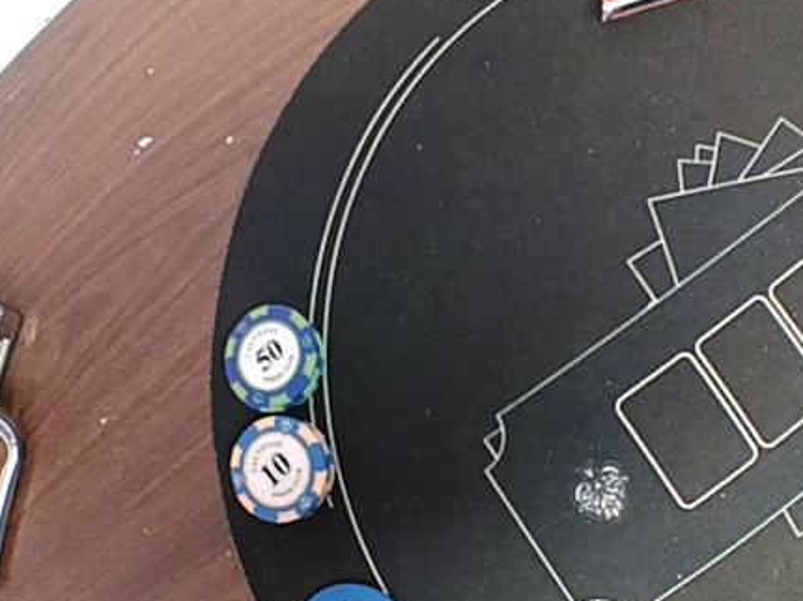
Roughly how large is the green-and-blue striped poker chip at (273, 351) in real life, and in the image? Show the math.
True span ≈ 4.1 cm
Opposite edges: (273, 305), (273, 411)
Span in the image = 411 - 305 = 106 px
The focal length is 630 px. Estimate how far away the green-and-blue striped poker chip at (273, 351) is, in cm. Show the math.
Distance from the camera = focal length · true span / span in the image = 630 · 4.1 / 106 = 24.4 cm
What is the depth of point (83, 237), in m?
0.290
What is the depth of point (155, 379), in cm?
26.3
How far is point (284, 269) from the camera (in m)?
0.251
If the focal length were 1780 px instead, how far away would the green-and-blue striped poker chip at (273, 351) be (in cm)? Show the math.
Distance from the camera = focal length · true span / span in the image = 1780 · 4.1 / 106 = 68.8 cm
